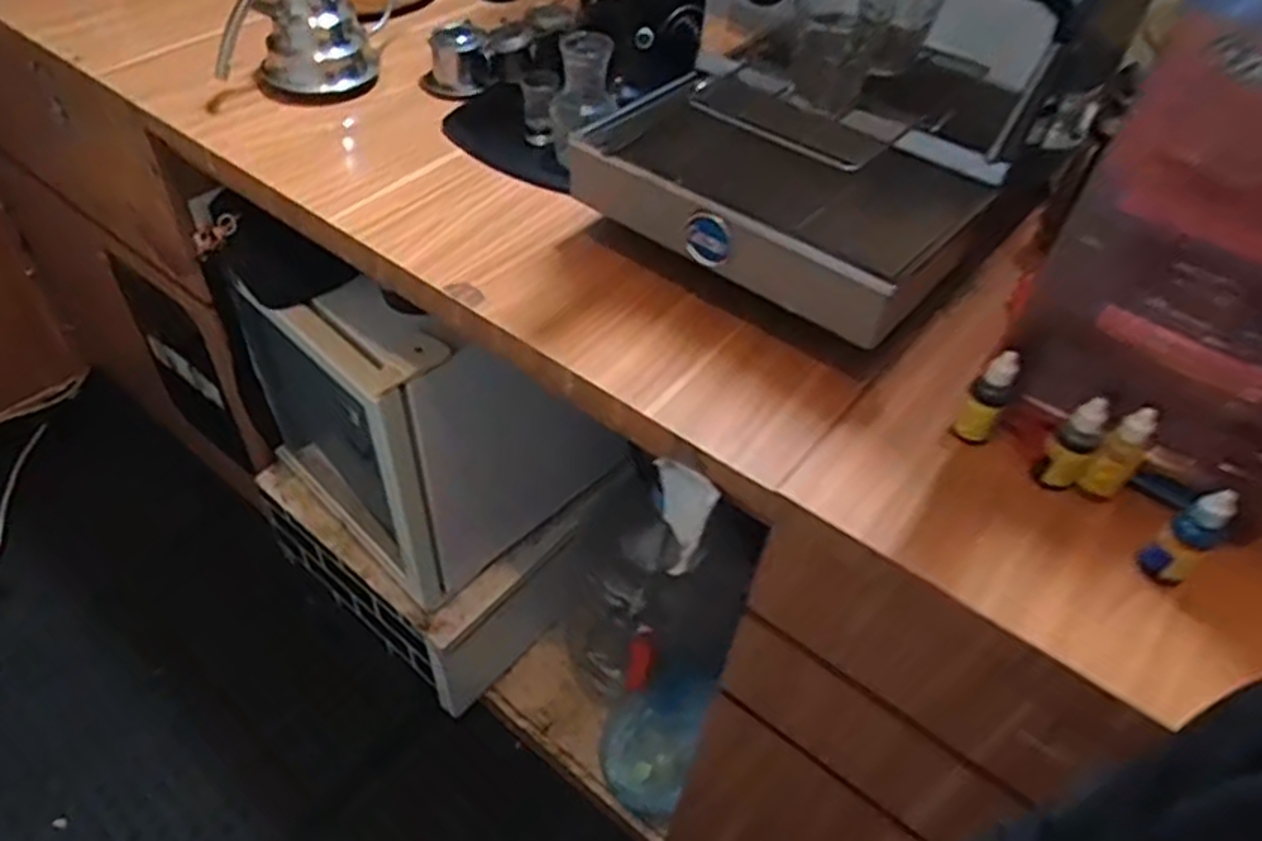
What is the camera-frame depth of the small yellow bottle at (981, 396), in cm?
64.7
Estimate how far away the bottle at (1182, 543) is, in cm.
56.2
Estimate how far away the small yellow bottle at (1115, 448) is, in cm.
60.9
